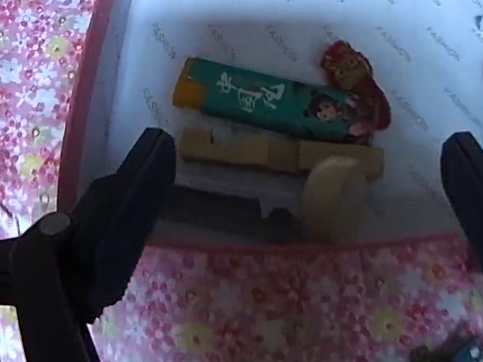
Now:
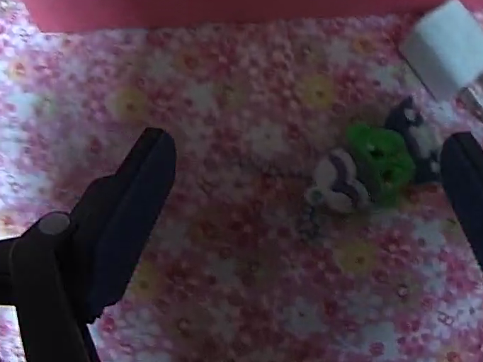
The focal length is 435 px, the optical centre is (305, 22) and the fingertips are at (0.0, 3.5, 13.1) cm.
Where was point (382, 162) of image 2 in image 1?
out of view
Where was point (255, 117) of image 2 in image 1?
[324, 353]
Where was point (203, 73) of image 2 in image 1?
[272, 308]
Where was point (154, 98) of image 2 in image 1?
[221, 333]
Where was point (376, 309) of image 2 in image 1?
out of view
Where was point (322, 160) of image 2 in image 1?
out of view
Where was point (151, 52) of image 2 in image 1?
[216, 283]
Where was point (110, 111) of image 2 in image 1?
[176, 343]
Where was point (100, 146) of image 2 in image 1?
out of view
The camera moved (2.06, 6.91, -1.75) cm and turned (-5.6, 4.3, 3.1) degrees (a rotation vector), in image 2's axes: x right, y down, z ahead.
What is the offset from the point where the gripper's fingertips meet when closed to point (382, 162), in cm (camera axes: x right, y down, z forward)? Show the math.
Match in image 1: out of view, so can't triangulate
Depth by eye ≈ 12.6 cm
Right of the camera ≈ 2.4 cm
Down from the camera ≈ 4.3 cm
Offset = (right, down, depth) - fingertips = (2.4, 4.3, 12.6) - (0.0, 3.5, 13.1) = (2.4, 0.8, -0.5) cm
Would the fingertips close on that exact spot? maybe
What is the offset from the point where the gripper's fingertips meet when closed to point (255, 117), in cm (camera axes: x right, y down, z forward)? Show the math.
Match in image 1: (324, 353)
Lens distortion: too large to triangulate
Depth by eye ≈ 14.7 cm
Right of the camera = (x - centre x) · depth / focal length = (255 - 305) · 14.7 / 435 = -1.7 cm
Down from the camera = (y - centre y) · depth / focal length = (117 - 22) · 14.7 / 435 = 3.2 cm
Offset = (right, down, depth) - fingertips = (-1.7, 3.2, 14.7) - (0.0, 3.5, 13.1) = (-1.7, -0.3, 1.6) cm
Would the fingertips close on that exact spot? no
